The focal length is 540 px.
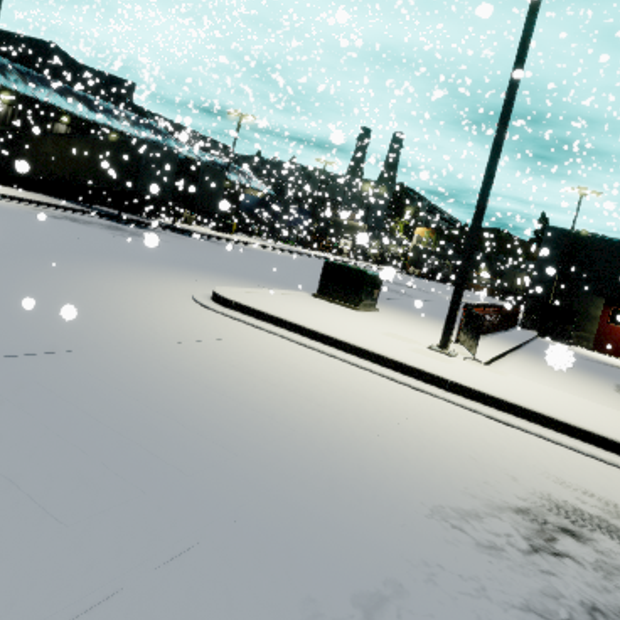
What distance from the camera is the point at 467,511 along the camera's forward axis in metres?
4.91

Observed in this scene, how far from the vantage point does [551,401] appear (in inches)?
374

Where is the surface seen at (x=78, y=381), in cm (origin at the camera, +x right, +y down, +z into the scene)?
(-220, 65, 506)

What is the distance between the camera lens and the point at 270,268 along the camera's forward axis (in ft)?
79.7

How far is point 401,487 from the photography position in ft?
16.2

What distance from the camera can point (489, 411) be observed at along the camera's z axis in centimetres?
837

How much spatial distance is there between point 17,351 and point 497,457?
536cm

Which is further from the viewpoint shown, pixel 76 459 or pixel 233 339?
pixel 233 339

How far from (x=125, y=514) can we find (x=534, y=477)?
4.59 meters

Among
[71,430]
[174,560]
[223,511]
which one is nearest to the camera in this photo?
[174,560]

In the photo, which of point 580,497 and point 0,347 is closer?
point 0,347

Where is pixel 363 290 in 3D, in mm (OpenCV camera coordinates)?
(1354, -605, 14625)

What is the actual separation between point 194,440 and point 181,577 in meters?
1.66

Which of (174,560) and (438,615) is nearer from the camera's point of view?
(174,560)

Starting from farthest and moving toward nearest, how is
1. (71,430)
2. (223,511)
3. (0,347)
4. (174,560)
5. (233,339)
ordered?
(233,339) → (0,347) → (71,430) → (223,511) → (174,560)

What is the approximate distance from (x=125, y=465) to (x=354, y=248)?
69726mm

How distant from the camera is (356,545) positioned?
3829 mm

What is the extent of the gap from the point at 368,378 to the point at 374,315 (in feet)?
20.5

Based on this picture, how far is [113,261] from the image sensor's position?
1319cm

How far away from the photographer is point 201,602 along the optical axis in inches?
113

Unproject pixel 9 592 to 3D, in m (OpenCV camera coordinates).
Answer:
(-1.35, 1.24, 2.51)

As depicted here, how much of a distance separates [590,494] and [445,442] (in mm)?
1496

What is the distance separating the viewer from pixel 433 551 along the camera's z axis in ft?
13.4
